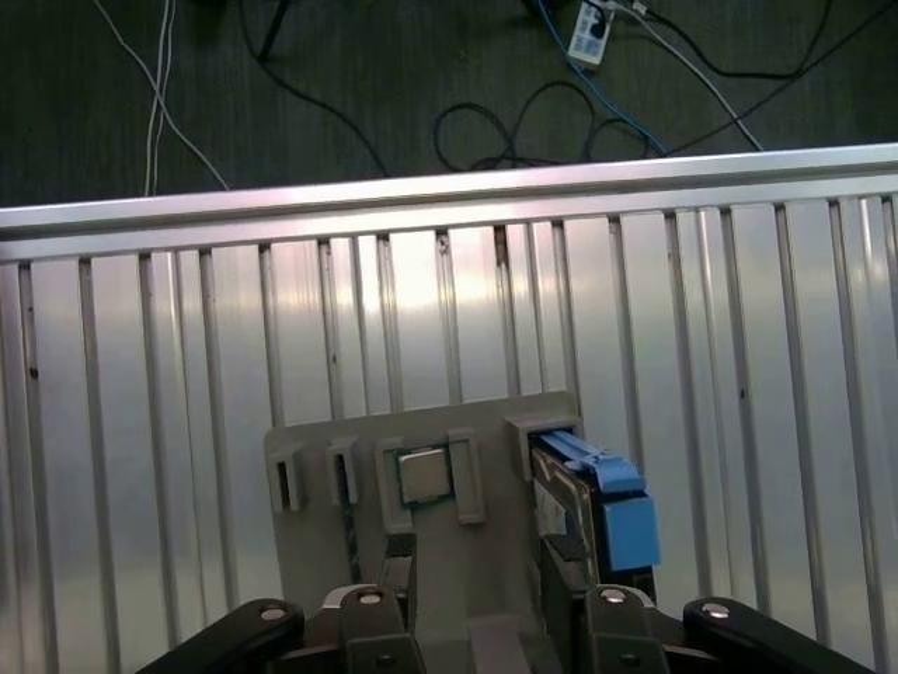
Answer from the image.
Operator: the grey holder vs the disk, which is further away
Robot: Looks like the grey holder.
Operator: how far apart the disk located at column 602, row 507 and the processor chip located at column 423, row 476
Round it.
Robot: Roughly 6 inches.
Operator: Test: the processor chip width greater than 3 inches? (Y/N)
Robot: N
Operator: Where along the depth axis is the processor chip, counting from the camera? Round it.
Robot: Close to 14 inches.
